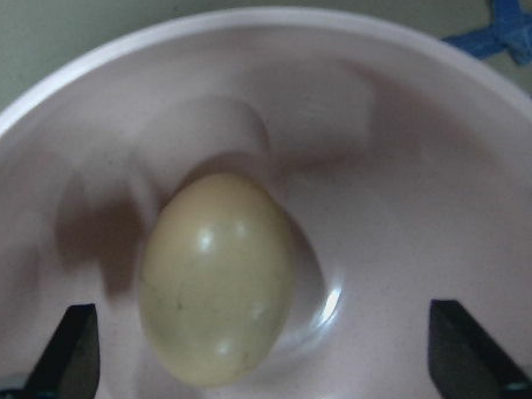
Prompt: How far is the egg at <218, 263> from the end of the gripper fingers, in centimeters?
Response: Approximately 3.1 cm

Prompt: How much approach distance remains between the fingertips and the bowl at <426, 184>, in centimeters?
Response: Approximately 1.0 cm

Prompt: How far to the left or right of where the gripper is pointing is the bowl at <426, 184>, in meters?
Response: Right 0.052 m

